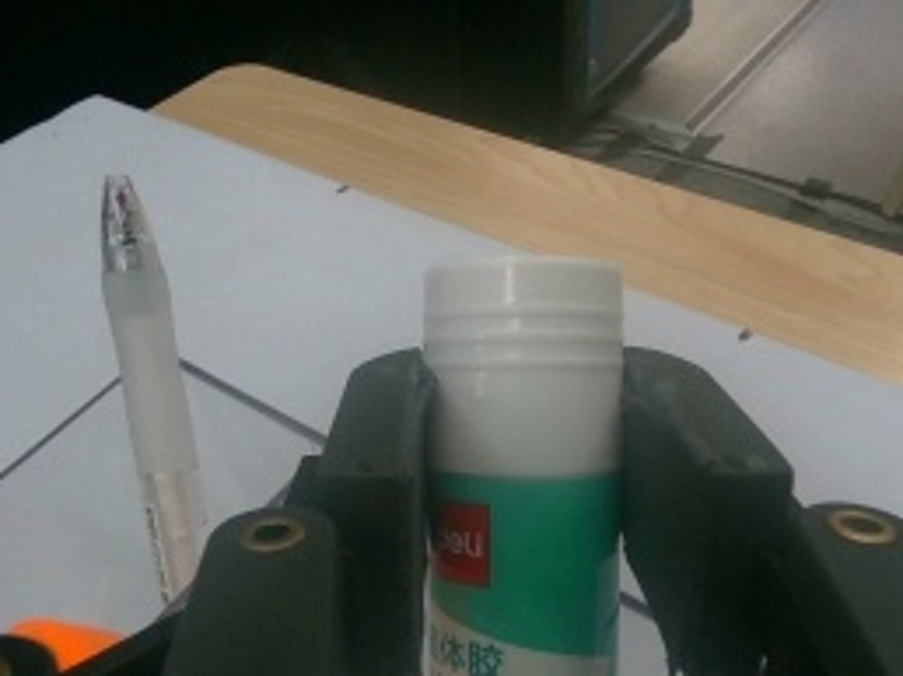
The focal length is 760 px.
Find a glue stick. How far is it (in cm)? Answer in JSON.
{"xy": [523, 541], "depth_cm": 8.5}
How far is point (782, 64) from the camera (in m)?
1.843
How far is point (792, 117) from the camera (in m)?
1.680
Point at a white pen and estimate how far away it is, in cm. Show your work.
Location: (152, 411)
Opposite edges: (123, 391), (182, 381)
Apparent size = sqrt((182 - 123)**2 + (391 - 381)**2) = 60 px
Actual size ~ 1.1 cm
Depth = focal length * actual size / apparent size = 760 * 1.1 / 60 = 13.9 cm
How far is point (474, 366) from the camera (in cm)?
9.2
